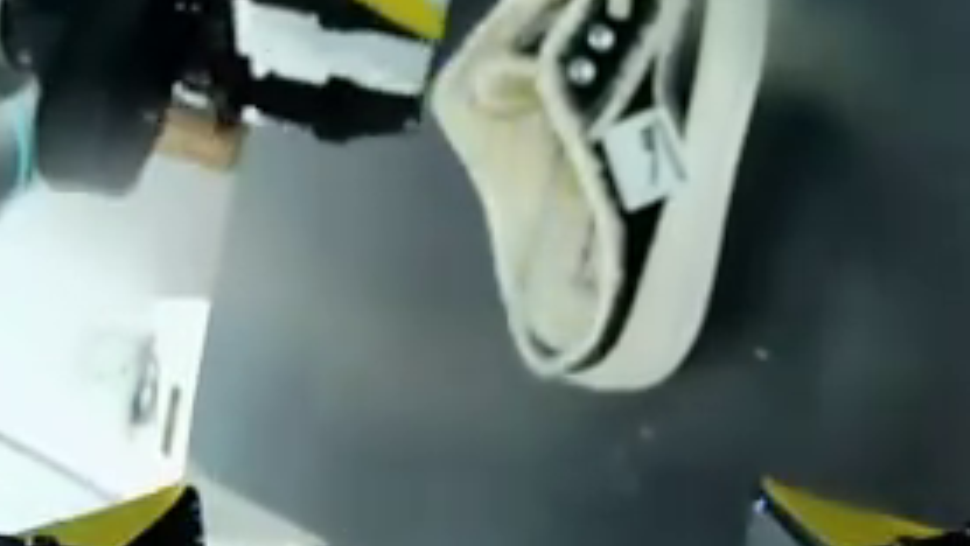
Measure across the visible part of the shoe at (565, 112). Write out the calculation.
Actual span ~ 13.9 cm
Opposite edges: (434, 83), (741, 153)
Span in the image = sqrt((741 - 434)**2 + (153 - 83)**2) = 315 px
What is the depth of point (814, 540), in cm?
8.5
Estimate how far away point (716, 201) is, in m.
0.294
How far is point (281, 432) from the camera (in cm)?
59.8
